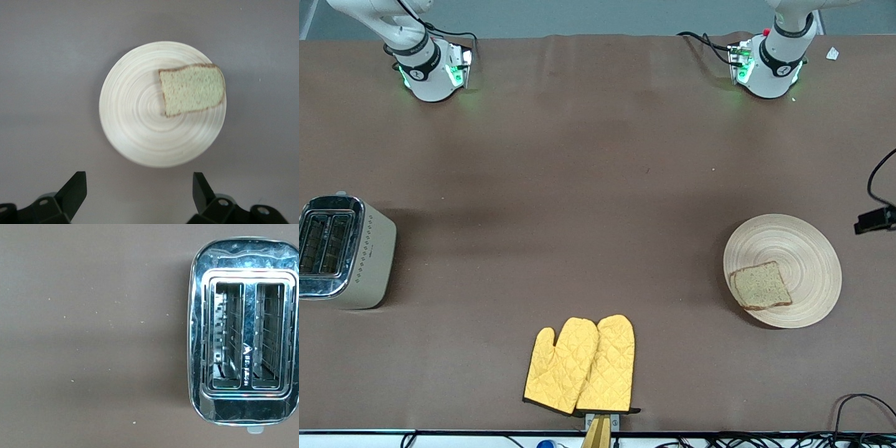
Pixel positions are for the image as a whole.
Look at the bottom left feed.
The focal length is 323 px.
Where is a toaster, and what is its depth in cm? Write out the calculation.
Pixel: (249, 341)
Edge pixels: (244, 425), (249, 237)
Size in pixels = √((249 − 244)² + (425 − 237)²) = 188 px
Actual size ≈ 24.5 cm
Distance from the camera = focal length × actual size / size in pixels = 323 × 24.5 / 188 = 42.1 cm
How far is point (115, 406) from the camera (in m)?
0.614
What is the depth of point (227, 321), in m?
0.454
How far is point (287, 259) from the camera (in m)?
0.400
